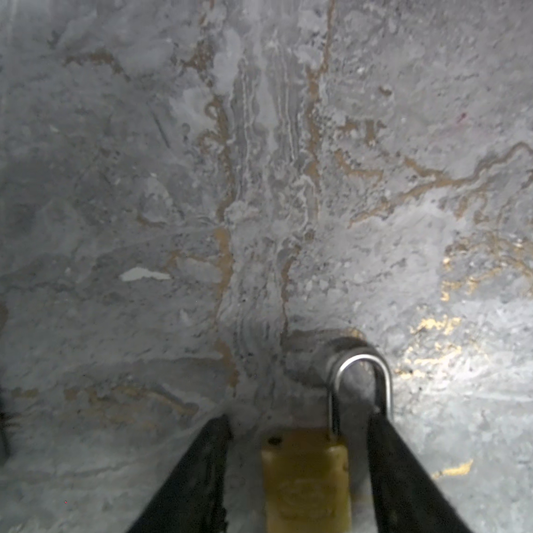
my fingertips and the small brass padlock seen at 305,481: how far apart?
approx 0.009 meters
